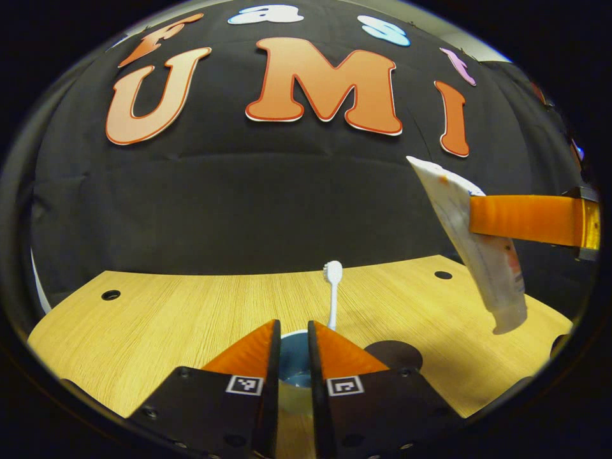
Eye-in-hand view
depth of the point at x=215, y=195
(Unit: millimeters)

About 413 mm from the camera.

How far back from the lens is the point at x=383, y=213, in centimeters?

Somewhere near 51.3 cm.

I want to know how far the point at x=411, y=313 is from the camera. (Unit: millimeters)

Close to 341 mm.

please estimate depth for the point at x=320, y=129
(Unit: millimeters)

The camera is 406 mm from the point at x=320, y=129.

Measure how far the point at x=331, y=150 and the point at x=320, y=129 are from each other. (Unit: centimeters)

Estimated: 6.1 cm.

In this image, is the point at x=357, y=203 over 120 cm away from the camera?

no

